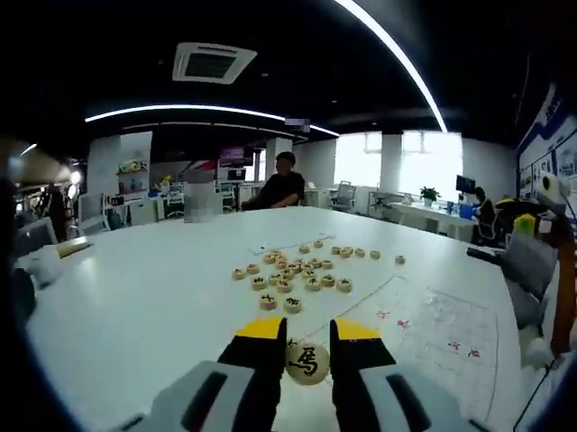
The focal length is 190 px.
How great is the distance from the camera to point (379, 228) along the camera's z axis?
773mm

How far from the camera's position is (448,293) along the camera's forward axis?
0.273 meters

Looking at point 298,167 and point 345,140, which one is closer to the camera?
point 345,140

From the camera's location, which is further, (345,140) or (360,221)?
(345,140)

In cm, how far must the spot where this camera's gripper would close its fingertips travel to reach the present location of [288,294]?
17.7

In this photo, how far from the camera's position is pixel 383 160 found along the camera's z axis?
181.06 inches

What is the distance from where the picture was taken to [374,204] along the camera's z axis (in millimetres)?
4674

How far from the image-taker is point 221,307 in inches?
9.65

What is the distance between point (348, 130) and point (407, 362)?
6140 mm

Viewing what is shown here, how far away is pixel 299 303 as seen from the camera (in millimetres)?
252

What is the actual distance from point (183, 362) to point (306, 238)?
0.488 meters

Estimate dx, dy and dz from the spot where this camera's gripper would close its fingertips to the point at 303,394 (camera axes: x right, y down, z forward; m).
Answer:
(0.004, 0.095, 0.001)

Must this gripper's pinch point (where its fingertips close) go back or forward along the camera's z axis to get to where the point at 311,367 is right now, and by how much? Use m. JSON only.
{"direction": "back", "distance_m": 0.044}

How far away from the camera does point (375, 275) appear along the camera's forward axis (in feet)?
1.185

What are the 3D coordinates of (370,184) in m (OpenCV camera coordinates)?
(1.922, -1.362, 4.982)

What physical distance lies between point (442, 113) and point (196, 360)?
4.411 metres

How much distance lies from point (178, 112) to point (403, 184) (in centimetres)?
585.7

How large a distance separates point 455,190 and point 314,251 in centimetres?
431.6

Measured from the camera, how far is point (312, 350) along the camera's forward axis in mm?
89

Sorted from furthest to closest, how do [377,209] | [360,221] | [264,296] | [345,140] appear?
1. [345,140]
2. [377,209]
3. [360,221]
4. [264,296]

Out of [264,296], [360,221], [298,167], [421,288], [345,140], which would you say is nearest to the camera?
[264,296]

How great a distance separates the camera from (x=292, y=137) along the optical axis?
6146mm

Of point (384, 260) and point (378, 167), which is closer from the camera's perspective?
point (384, 260)

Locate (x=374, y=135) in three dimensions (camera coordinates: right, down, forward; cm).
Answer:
(209.7, -279.2, 467.2)

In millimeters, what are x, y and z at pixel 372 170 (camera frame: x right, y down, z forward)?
(1992, -1736, 4869)

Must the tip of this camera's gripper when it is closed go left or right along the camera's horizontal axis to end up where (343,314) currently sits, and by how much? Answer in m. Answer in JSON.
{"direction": "right", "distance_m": 0.061}

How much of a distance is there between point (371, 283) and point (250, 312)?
0.732ft
